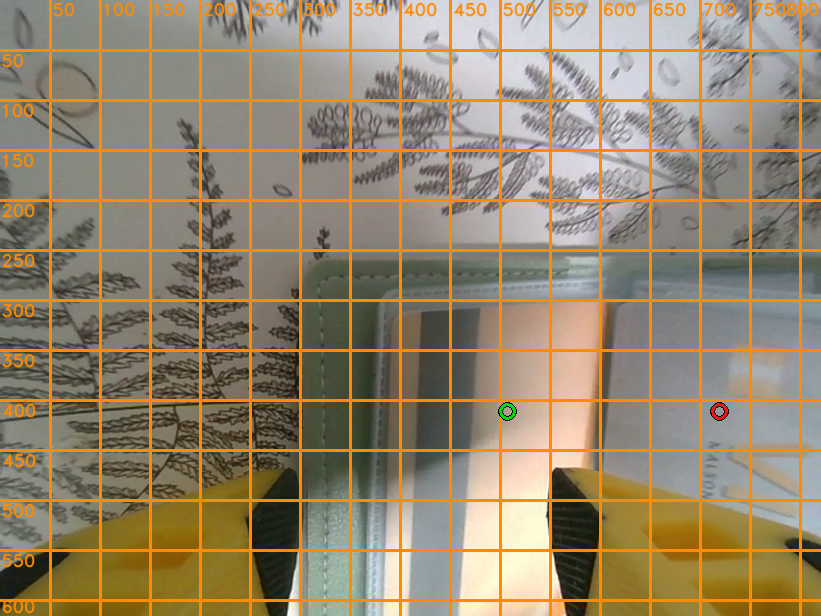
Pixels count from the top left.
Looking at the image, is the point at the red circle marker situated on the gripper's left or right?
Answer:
right
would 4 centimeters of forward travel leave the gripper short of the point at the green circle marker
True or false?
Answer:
false
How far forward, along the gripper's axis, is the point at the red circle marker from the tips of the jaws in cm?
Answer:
approximately 1.7 centimeters
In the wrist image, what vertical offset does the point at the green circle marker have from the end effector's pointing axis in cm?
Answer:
up 0.3 centimeters
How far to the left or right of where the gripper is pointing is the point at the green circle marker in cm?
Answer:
right 1.9 centimeters
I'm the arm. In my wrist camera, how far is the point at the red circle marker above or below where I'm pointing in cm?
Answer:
up 0.6 centimeters
